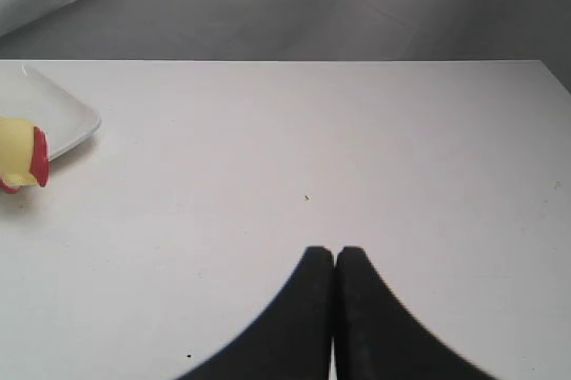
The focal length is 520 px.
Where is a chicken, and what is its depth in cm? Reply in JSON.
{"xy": [18, 142], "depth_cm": 39.5}
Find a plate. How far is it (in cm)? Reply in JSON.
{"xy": [23, 93], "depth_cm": 56.0}
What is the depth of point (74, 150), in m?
0.487
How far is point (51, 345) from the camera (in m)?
0.313
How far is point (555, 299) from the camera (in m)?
0.348
